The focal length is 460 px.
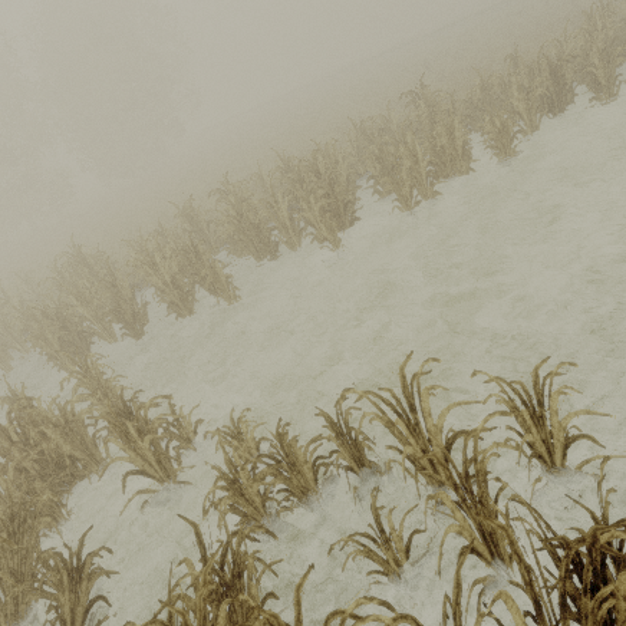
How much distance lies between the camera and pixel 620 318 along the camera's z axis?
18.7 feet

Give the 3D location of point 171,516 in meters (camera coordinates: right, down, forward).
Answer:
(-1.84, 2.62, 6.51)

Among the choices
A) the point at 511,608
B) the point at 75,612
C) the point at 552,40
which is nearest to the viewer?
the point at 511,608

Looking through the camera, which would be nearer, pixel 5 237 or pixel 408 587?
pixel 408 587

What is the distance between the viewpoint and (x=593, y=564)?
245 centimetres

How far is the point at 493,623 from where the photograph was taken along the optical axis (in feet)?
12.9

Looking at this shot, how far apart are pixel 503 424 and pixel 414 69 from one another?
2378 centimetres

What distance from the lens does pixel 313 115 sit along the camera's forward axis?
91.1 ft

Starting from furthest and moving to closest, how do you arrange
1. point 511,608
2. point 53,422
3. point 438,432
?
point 53,422 → point 438,432 → point 511,608

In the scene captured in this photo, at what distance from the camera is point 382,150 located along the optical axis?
10.5m

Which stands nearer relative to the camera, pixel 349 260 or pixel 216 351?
pixel 216 351

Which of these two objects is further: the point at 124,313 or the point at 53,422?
the point at 124,313

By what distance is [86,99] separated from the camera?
105ft

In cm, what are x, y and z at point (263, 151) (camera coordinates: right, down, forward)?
(-246, -819, 2245)

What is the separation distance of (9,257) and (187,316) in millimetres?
26249

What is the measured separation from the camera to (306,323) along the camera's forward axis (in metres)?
8.84

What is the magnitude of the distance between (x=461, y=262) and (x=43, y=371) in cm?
1024

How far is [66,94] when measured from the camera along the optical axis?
32.2 metres

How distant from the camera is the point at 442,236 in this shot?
9375 mm

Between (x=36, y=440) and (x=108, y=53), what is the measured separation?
33472mm
